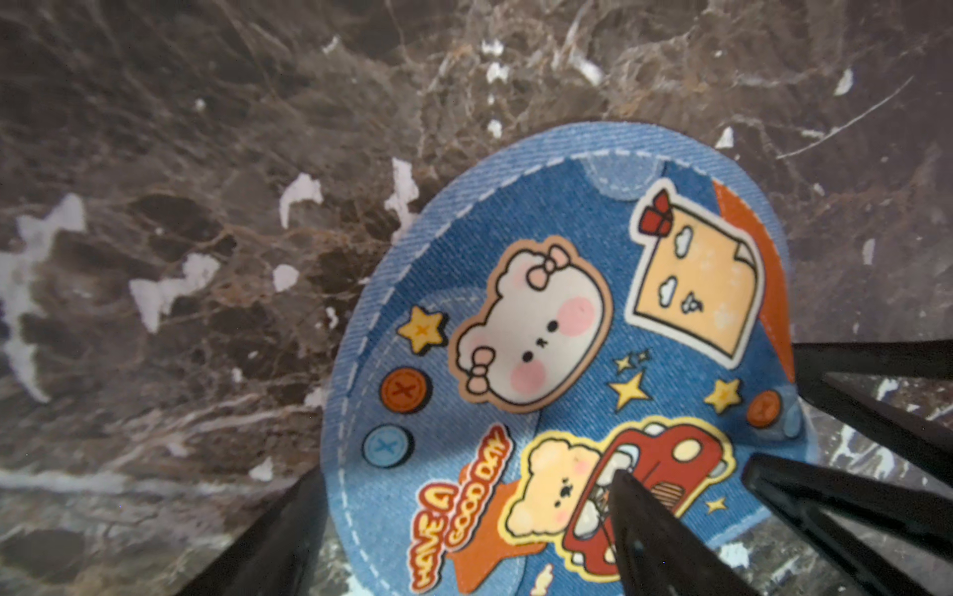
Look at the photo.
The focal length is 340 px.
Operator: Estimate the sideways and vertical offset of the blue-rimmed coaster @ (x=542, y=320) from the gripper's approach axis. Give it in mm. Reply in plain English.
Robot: The alignment correction needed for the blue-rimmed coaster @ (x=542, y=320) in the gripper's frame is 21 millimetres right and 39 millimetres up.
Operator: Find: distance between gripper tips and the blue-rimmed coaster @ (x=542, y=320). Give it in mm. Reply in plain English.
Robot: Distance from the claw tips to the blue-rimmed coaster @ (x=542, y=320) is estimated at 49 millimetres.
